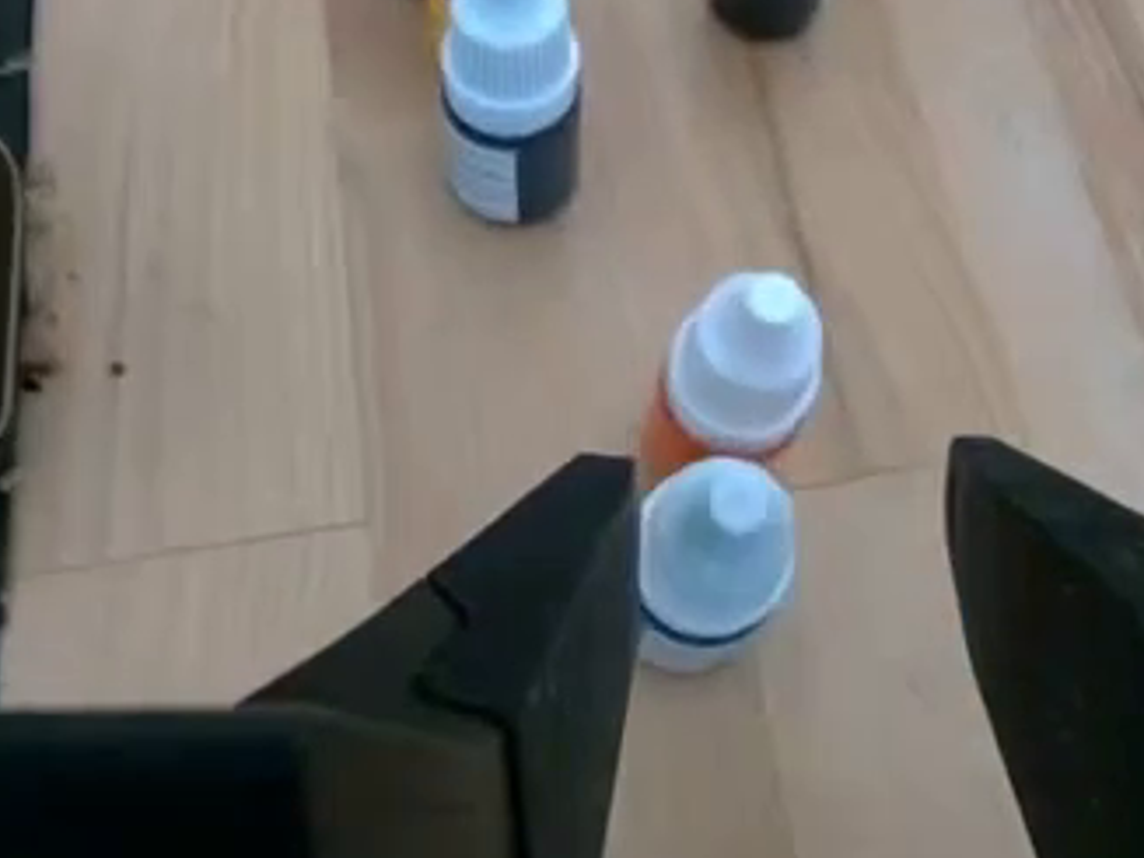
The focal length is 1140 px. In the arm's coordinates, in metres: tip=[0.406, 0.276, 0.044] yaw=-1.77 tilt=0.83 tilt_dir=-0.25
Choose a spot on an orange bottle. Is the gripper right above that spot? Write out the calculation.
Orange bottle: at (739, 365)
Spot straight below the gripper: (785, 505)
Gap right in the image ≈ -0.005 m
Gap up in the image ≈ 0.015 m
Image right, in the arm's axes = (cos(yaw), sin(yaw)) = (cos(-1.77), sin(-1.77)) = (-0.198, -0.980)
Image up, in the arm's axes = (-sin(yaw), cos(yaw)) = (0.980, -0.198)
Move = gap right × image right + gap up × image up = -0.005 × (-0.198, -0.980) + 0.015 × (0.980, -0.198) = (0.016, 0.002) m
Goal = tip + move = (0.406, 0.276) + (0.016, 0.002) = (0.422, 0.278) m
Length of the move = √(0.016² + 0.002²) = 0.016 m
Lined up (within 0.02 m)? 0.016 < 0.02, so yes
